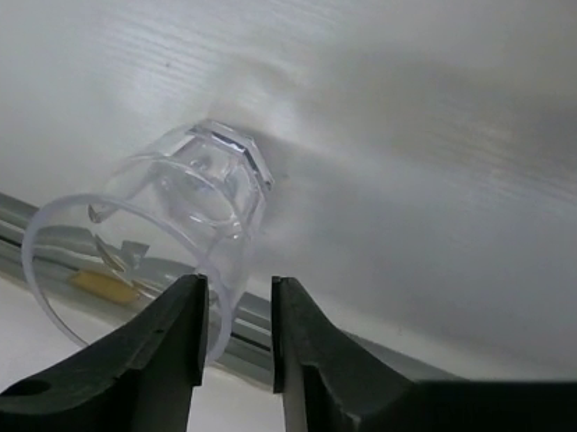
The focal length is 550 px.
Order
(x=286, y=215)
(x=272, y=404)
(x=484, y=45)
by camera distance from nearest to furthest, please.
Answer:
(x=484, y=45) → (x=286, y=215) → (x=272, y=404)

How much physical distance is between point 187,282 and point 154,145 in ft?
0.273

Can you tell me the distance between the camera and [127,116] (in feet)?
0.664

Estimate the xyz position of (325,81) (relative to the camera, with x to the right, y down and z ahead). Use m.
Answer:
(0.012, -0.043, 0.176)

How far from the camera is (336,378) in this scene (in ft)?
0.263

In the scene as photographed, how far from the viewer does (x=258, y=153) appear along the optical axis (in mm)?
195

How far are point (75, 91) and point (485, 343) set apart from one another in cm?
18.4

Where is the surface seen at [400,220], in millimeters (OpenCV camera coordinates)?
(39, 2, 196)

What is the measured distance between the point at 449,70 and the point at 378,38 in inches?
0.91

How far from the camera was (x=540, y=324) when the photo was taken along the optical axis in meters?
0.204

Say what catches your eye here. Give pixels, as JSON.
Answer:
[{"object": "glass", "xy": [179, 202]}]

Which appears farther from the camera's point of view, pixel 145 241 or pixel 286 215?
pixel 145 241

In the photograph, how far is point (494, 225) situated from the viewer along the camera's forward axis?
0.188 m

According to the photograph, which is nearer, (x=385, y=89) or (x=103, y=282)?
(x=385, y=89)

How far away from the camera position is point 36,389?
0.073 meters

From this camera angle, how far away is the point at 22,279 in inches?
10.42

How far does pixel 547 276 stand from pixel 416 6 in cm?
10.3

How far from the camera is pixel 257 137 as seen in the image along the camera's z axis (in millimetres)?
193
